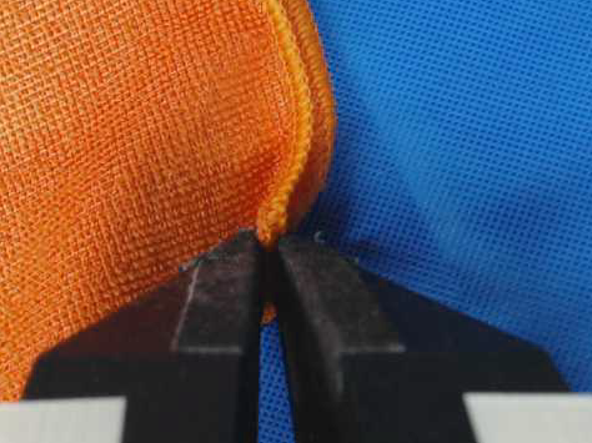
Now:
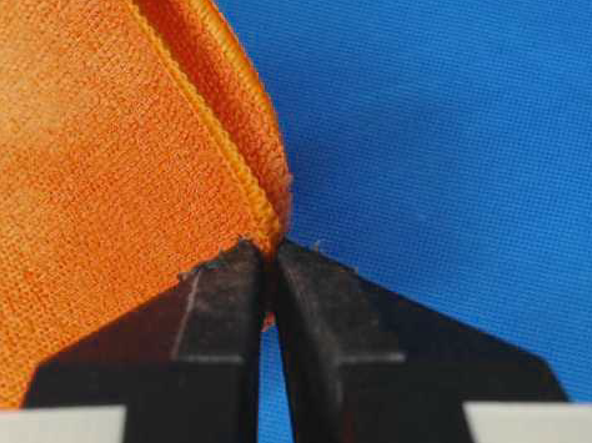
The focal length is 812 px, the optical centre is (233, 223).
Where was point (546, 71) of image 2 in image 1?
out of view
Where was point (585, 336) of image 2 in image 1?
out of view
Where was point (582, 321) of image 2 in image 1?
out of view
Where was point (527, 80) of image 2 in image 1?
out of view
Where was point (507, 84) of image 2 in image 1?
out of view
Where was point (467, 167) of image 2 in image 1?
out of view
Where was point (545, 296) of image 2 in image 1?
out of view
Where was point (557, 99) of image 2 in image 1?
out of view
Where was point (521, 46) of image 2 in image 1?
out of view
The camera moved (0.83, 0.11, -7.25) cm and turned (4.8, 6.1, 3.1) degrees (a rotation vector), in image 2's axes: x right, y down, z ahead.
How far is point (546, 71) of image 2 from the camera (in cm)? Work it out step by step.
In image 1: out of view, so can't triangulate
Estimated depth ~ 26.3 cm
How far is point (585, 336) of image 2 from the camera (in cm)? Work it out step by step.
In image 1: out of view, so can't triangulate
Estimated depth ~ 24.2 cm
